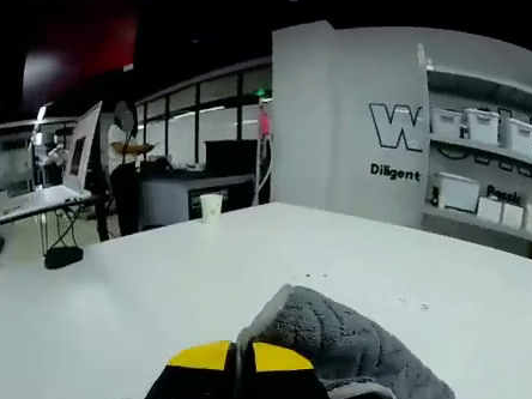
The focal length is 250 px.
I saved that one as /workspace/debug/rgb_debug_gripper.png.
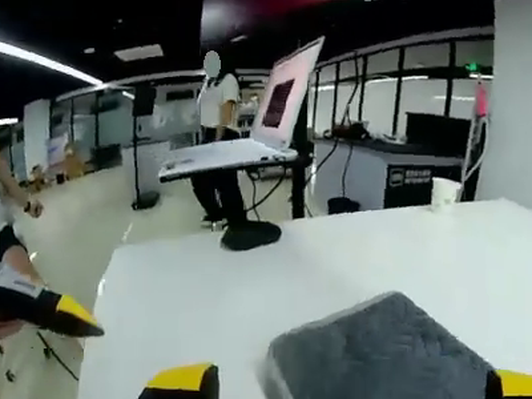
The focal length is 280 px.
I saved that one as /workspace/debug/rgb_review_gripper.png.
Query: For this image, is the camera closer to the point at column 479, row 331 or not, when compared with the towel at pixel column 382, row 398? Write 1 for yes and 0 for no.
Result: 0
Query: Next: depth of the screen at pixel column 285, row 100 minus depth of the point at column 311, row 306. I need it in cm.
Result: 30 centimetres.
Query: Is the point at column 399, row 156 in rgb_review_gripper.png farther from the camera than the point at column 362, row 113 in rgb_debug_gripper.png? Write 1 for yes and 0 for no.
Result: 0
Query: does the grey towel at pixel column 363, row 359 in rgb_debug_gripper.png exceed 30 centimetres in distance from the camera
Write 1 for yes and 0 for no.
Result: 0
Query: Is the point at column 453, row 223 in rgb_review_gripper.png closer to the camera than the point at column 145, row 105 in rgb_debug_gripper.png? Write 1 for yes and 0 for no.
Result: 1
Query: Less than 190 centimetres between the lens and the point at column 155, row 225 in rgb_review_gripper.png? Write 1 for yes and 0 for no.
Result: 0
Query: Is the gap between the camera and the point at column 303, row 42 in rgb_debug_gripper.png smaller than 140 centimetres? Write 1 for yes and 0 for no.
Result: 0
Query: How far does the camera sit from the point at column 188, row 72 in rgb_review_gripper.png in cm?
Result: 633 centimetres.
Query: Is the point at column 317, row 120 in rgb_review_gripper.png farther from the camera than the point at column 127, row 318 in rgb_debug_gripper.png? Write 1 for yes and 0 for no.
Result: 1
